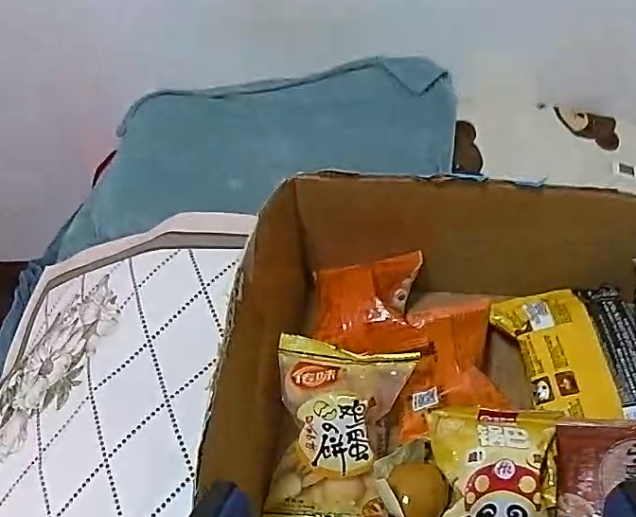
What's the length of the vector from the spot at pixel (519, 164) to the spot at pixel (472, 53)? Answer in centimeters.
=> 24.1 cm.
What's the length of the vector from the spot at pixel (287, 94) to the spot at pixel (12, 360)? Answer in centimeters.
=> 80.8 cm.
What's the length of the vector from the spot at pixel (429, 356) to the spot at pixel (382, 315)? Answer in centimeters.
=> 4.2 cm.
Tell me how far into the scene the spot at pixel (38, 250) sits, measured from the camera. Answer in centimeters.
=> 169.3 cm.
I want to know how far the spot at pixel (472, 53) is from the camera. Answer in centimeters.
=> 105.0 cm.
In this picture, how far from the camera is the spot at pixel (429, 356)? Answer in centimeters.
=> 37.8 cm.
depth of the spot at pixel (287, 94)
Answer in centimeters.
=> 116.9 cm.
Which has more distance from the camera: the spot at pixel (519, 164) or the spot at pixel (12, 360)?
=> The spot at pixel (519, 164).
